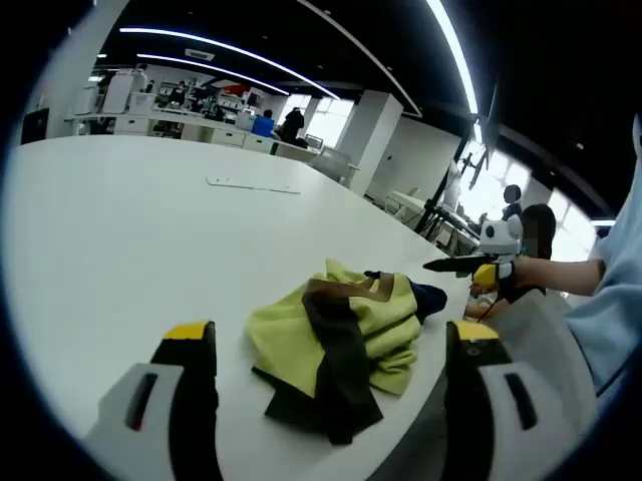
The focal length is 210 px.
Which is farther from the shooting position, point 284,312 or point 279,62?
point 279,62

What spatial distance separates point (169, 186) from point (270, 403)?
1.423 ft

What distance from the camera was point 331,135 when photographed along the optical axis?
5.249m

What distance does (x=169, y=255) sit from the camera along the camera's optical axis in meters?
0.205

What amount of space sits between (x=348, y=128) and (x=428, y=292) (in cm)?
470.5

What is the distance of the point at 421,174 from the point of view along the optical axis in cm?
445.4

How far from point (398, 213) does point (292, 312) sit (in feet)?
8.552

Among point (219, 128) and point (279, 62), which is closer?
point (219, 128)

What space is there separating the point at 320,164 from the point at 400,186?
258.7 centimetres

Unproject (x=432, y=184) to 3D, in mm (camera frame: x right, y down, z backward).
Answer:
(2362, -1168, -4342)

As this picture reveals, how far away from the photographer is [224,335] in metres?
0.160

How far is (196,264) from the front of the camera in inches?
8.63

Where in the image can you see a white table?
(120,250)

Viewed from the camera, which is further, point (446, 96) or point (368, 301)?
point (446, 96)

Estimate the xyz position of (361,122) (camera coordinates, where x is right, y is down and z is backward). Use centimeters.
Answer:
(69.1, -244.7, -407.9)

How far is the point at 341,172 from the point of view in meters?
2.946

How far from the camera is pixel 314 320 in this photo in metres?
0.179

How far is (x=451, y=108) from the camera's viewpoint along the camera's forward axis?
3089mm
